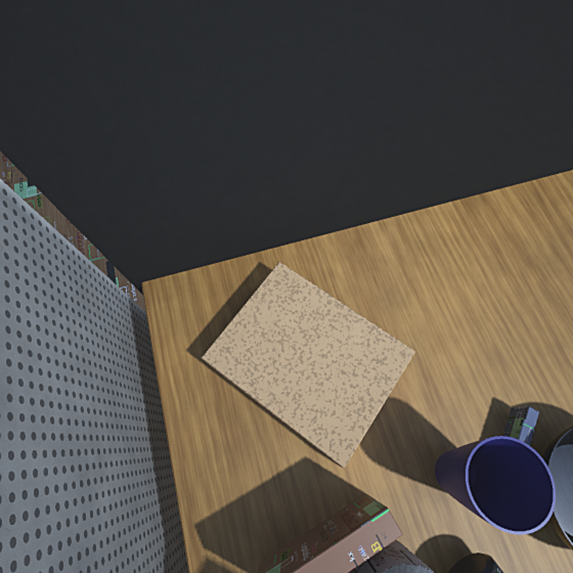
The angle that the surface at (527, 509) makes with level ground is 84°.
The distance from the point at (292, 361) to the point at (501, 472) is 21.9 cm.
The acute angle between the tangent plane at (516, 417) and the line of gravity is 0°.
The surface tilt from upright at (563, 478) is 90°.
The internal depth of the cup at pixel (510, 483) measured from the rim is 10.4 cm.
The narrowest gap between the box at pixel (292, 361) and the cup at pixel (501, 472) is 7.3 cm.
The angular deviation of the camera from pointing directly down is 22°.
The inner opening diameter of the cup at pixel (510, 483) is 6.5 cm.
